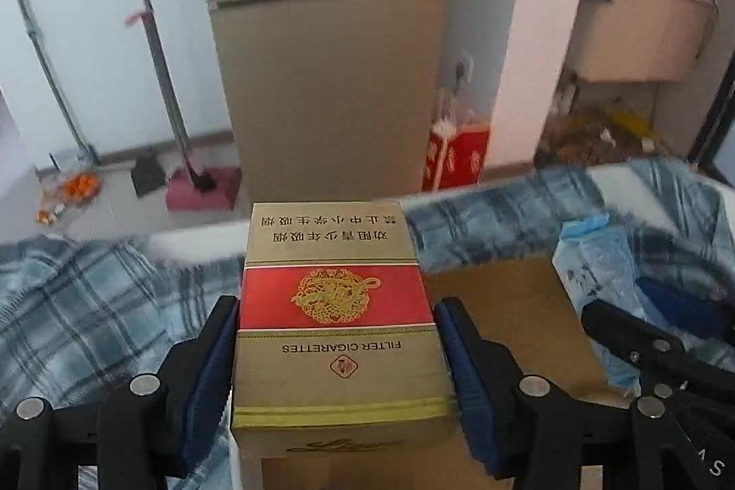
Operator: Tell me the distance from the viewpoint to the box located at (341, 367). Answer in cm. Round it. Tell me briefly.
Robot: The distance between the lens and the box located at (341, 367) is 10 centimetres.
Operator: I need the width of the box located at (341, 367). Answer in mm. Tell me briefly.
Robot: The real width of the box located at (341, 367) is roughly 54 millimetres.
